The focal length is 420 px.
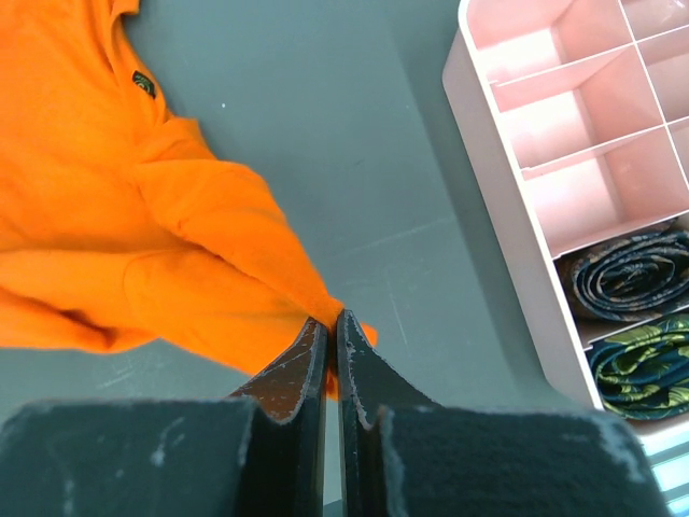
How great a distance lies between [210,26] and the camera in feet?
1.127

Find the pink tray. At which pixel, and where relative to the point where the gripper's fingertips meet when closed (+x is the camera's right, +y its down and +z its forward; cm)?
(506, 206), offset (11.7, -5.9, 14.5)

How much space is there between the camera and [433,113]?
34.5 cm

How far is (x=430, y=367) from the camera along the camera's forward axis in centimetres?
33.4

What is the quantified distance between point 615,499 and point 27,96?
433 mm

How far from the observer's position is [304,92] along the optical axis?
34.3 cm

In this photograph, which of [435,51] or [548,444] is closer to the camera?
[548,444]

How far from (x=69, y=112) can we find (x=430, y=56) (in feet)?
0.968

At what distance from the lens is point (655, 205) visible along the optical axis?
307 millimetres

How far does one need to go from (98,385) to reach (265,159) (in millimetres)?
220

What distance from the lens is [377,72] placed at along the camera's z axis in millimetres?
346

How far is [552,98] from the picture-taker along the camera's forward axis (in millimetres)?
345

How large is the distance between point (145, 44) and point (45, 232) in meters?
0.170

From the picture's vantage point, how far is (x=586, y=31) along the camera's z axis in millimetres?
318

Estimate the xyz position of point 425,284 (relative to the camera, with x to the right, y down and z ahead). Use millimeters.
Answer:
(65, 18, 338)

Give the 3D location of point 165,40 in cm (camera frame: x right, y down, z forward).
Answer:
(-14.7, -18.1, 34.2)

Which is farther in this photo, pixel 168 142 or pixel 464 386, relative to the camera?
pixel 464 386

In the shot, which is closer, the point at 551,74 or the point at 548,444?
the point at 548,444
